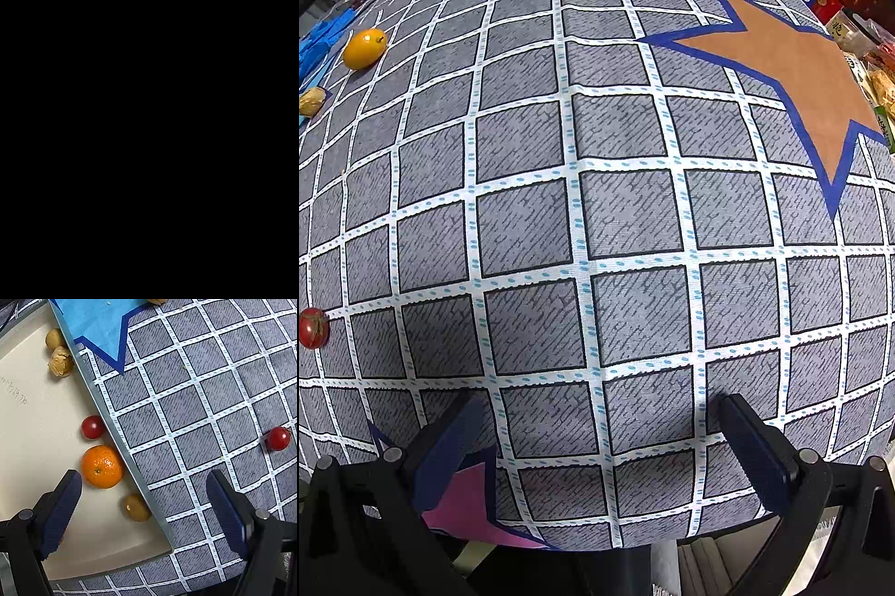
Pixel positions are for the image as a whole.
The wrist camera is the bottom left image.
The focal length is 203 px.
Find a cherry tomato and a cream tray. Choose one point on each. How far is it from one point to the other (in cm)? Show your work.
Cherry tomato: pixel (92, 426), depth: about 17.2 cm
Cream tray: pixel (15, 445), depth: about 19.6 cm
Difference across the image: about 10.4 cm
Depth difference = 19.6 - 17.2 = 2.4 cm
Straight-line distance = sqrt(difference across the image^2 + depth difference^2) = sqrt(10.4^2 + 2.4^2) = 10.7 cm
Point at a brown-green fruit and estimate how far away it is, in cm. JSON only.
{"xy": [136, 508], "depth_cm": 16.0}
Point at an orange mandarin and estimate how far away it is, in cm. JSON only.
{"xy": [101, 466], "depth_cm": 15.4}
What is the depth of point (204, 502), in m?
0.17
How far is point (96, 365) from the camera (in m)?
0.19
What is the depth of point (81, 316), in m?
0.20
